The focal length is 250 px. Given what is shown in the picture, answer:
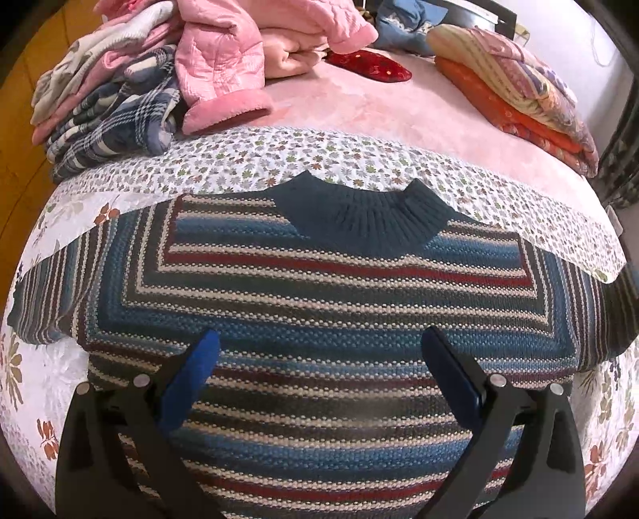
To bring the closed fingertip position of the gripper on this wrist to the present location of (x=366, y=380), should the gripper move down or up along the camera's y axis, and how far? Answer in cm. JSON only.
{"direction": "down", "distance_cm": 5.4}

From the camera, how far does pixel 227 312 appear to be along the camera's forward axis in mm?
191

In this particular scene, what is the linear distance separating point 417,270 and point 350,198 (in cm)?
10.1

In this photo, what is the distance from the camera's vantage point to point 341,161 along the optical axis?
11.37 inches

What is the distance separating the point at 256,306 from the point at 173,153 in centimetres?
29.0

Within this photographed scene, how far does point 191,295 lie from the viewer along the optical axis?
19.6 centimetres

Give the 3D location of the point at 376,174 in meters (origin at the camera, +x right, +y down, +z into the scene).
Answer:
(0.068, -0.108, 0.281)

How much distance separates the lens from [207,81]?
0.29m

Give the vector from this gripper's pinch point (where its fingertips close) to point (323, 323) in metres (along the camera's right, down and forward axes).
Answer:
(0.002, 0.013, 0.059)

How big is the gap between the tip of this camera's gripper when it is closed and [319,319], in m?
0.06

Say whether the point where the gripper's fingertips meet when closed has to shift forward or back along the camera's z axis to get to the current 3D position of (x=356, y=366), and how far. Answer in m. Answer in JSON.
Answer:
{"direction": "forward", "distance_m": 0.043}

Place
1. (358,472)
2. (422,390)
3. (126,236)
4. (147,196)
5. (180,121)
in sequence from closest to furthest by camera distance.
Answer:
(358,472) < (422,390) < (126,236) < (147,196) < (180,121)

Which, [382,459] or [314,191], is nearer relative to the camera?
[382,459]

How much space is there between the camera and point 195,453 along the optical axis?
0.417 ft

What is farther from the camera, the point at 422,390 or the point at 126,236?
the point at 126,236

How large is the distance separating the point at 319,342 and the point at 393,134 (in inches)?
13.33

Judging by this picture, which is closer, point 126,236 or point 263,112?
point 126,236

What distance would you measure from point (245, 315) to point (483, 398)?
17.5 centimetres

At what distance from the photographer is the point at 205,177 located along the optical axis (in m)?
0.27

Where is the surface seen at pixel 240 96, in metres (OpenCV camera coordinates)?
(-0.123, -0.254, 0.297)

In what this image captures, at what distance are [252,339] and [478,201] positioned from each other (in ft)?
1.06

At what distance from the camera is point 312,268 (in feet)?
0.69

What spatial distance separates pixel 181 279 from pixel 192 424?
0.13m

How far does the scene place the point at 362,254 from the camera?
0.22 m

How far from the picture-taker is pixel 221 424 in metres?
0.14

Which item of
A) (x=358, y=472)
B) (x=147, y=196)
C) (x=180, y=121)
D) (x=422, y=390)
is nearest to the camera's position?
(x=358, y=472)

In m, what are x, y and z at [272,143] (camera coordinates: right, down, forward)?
(-0.067, -0.165, 0.307)
